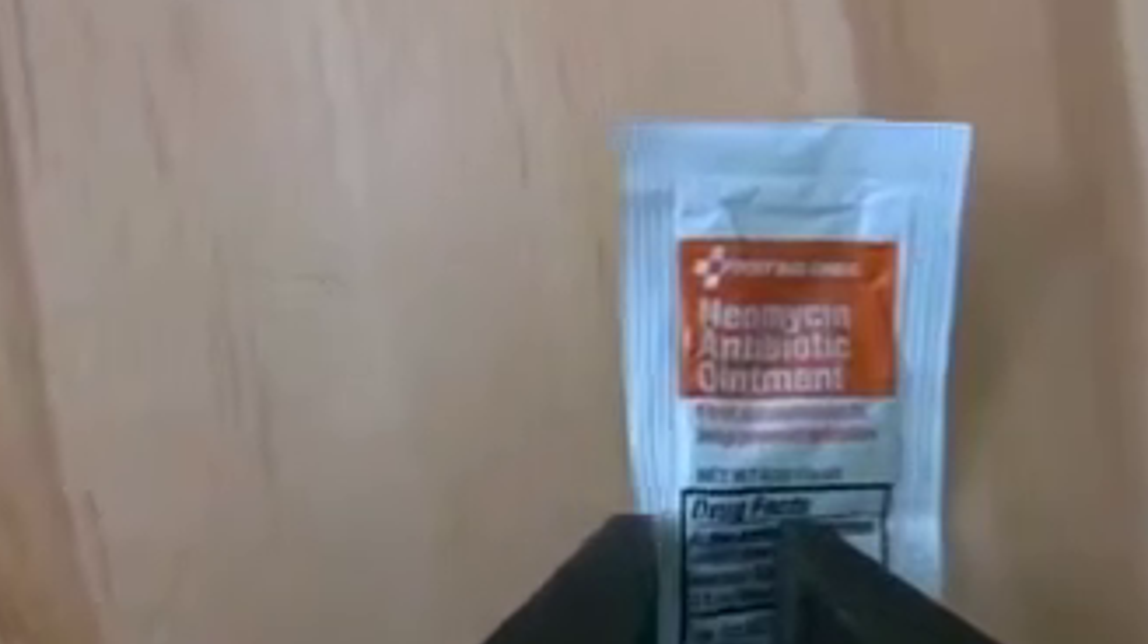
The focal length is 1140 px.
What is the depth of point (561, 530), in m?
0.109
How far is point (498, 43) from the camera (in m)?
0.109
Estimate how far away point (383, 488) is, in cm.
10.9
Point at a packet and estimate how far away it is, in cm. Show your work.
Position in the image: (796, 215)
Endpoints: (631, 453), (943, 453)
Span in the image = 943 − 631 = 312 px
Actual span ≈ 2.8 cm
Depth = focal length × actual span ÷ span in the image = 1140 × 2.8 ÷ 312 = 10.2 cm
